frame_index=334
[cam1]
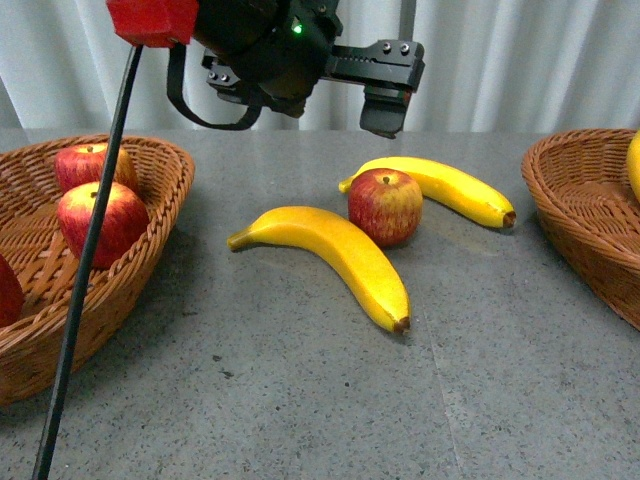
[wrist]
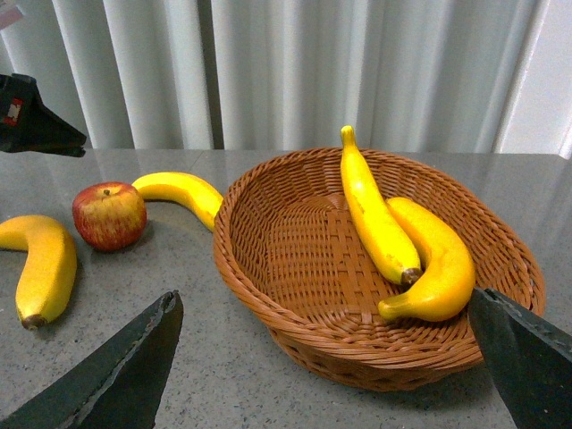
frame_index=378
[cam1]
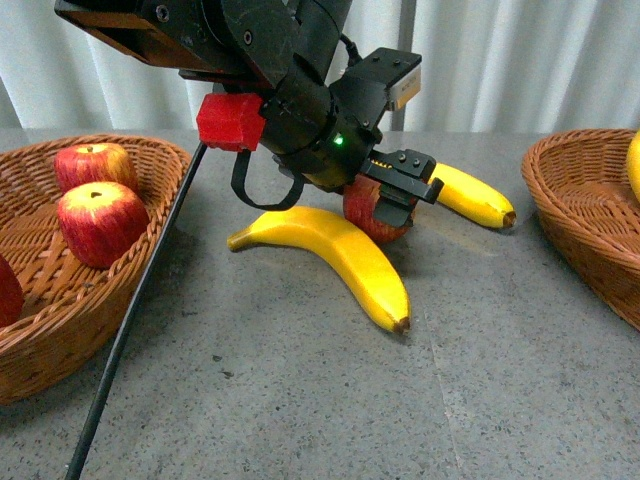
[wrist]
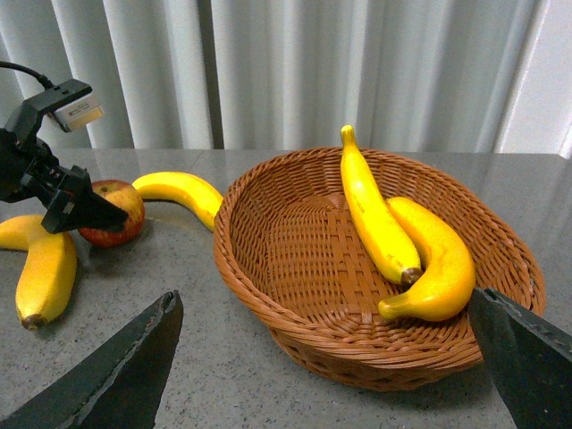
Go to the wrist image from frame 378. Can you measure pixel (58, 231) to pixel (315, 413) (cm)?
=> 26.2 cm
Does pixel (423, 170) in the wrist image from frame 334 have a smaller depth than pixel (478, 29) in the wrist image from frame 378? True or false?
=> True
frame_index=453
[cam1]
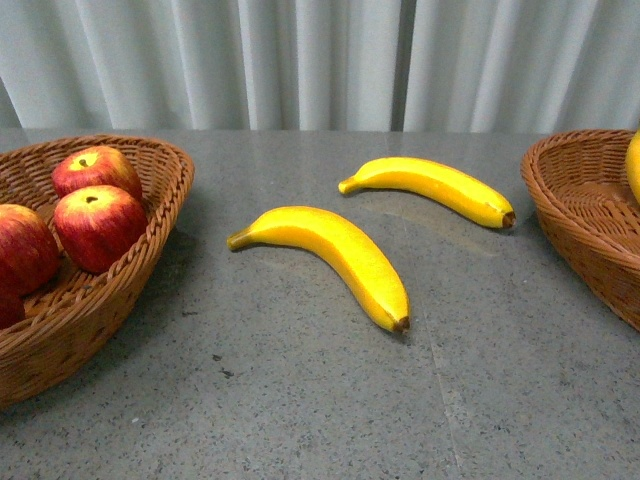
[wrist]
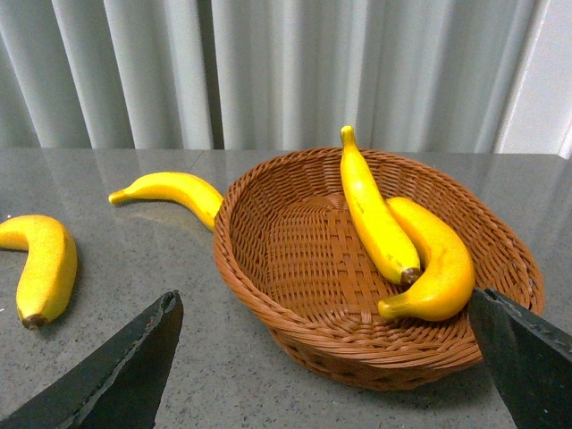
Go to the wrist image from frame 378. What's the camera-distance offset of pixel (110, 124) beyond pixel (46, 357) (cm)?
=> 40.0 cm
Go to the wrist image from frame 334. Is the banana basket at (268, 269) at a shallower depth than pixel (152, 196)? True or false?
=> True
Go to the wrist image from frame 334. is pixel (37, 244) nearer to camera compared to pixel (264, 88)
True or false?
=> True
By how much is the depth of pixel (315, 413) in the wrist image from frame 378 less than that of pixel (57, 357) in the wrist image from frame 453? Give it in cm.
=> 3.6 cm
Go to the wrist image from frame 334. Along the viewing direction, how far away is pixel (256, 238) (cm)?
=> 35.9 cm
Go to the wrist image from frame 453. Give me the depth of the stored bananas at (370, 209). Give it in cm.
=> 35.8 cm
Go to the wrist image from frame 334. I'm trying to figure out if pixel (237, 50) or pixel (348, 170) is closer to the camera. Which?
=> Pixel (348, 170)
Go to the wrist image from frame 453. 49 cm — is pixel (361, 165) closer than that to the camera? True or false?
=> True
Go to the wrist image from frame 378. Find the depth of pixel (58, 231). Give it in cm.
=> 31.3 cm
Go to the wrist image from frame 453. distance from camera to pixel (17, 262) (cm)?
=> 36.6 cm
